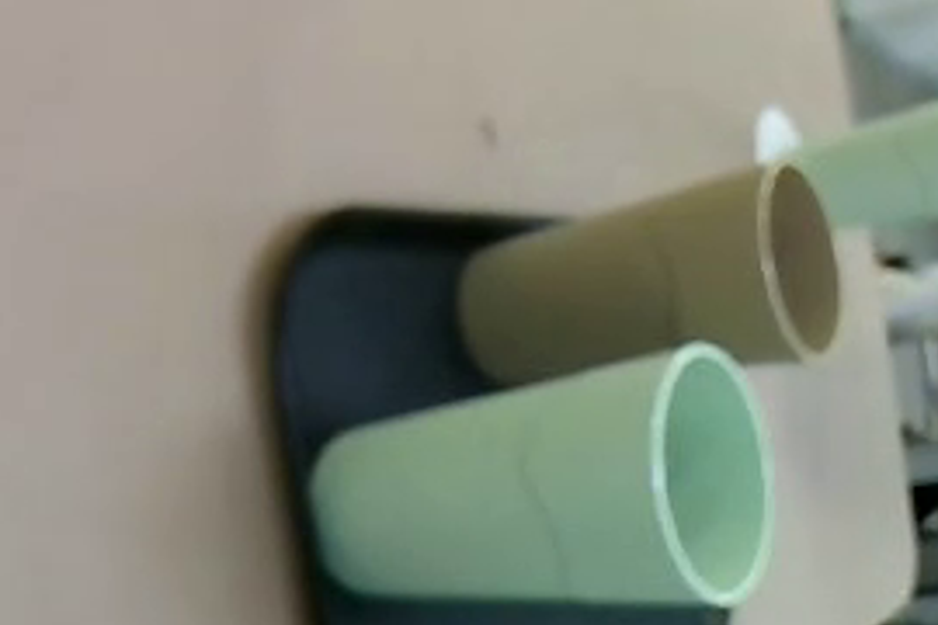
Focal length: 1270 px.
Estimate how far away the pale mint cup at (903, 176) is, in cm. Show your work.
Actual span: about 7.6 cm
Edges: (889, 116), (915, 221)
Span in the image = sqrt((915 - 889)^2 + (221 - 116)^2) = 108 px
Distance from the camera = focal length * actual span / span in the image = 1270 * 7.6 / 108 = 89.4 cm
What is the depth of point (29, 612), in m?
0.363
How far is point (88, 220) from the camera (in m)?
0.394
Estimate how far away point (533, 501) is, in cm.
40.9
